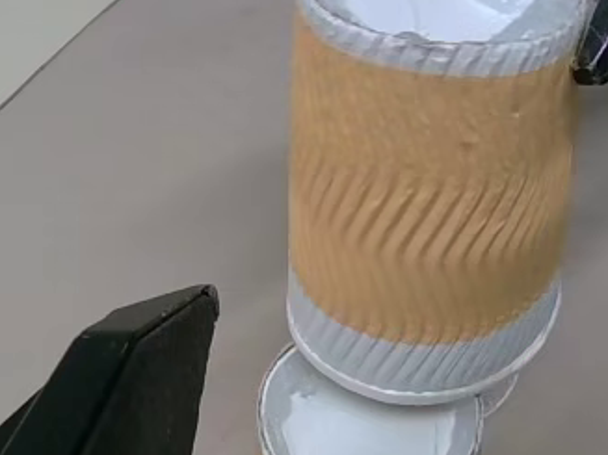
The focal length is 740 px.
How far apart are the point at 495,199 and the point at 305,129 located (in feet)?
0.114

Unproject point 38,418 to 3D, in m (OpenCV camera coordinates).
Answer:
(-0.024, 0.017, 0.069)

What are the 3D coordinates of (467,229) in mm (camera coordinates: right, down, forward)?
(28, 0, 124)

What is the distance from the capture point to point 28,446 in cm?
6.6

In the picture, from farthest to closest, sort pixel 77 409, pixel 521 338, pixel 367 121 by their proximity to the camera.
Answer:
pixel 521 338, pixel 367 121, pixel 77 409

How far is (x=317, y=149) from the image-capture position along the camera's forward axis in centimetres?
12.8

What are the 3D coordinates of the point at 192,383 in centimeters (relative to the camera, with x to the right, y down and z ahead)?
(-1.4, 2.0, 9.3)

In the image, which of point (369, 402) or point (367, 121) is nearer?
point (367, 121)

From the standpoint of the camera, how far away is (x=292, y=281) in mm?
156

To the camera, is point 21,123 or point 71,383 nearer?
point 71,383

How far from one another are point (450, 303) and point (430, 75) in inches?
1.75

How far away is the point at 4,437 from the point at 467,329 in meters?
0.090

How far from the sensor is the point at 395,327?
0.138 meters

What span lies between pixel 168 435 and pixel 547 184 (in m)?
0.077

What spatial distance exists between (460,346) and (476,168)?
40 millimetres

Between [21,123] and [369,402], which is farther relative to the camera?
[21,123]

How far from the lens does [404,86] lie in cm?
11.2

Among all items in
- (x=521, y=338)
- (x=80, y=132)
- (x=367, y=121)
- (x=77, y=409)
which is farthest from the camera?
(x=80, y=132)

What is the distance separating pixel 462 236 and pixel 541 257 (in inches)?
0.81

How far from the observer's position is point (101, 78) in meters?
0.393

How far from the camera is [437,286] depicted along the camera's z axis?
0.130 metres

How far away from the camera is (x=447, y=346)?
14.0 centimetres

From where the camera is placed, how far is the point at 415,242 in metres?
0.126
